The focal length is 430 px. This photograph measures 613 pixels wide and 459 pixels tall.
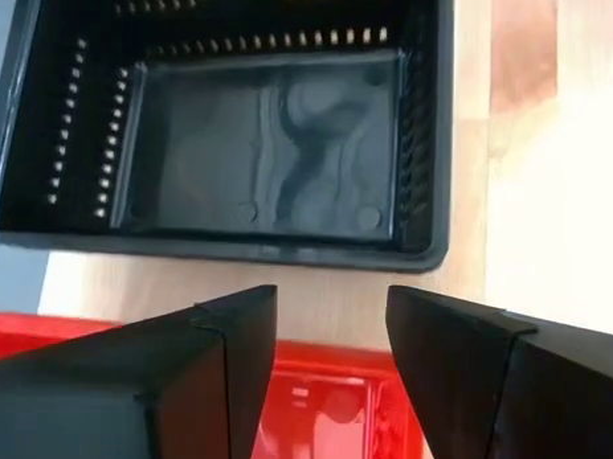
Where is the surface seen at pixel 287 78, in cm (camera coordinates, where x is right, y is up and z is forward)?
(-1.5, 12.2, 34.8)

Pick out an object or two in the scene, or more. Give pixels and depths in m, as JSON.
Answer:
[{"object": "open black basket", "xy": [224, 128], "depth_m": 0.351}]

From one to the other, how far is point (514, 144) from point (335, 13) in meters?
0.161

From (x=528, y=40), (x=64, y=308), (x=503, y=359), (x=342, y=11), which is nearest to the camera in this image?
(x=503, y=359)

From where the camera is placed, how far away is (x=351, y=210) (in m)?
0.320

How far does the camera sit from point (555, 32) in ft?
1.083

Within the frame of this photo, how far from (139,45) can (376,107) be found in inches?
7.74

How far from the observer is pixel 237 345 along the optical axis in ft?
0.220

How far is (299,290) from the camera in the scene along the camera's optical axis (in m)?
0.331

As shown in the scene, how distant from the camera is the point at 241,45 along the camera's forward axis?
0.341m

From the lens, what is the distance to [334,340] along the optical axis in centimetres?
31.7

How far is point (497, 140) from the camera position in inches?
12.70

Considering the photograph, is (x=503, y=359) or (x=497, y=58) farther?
(x=497, y=58)

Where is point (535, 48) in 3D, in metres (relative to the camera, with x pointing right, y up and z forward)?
(0.175, 0.139, 0.331)

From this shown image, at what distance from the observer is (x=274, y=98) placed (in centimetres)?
34.7

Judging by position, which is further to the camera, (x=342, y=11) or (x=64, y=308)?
(x=64, y=308)

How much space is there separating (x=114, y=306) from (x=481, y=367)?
352 mm

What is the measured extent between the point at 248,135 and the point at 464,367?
0.299 meters
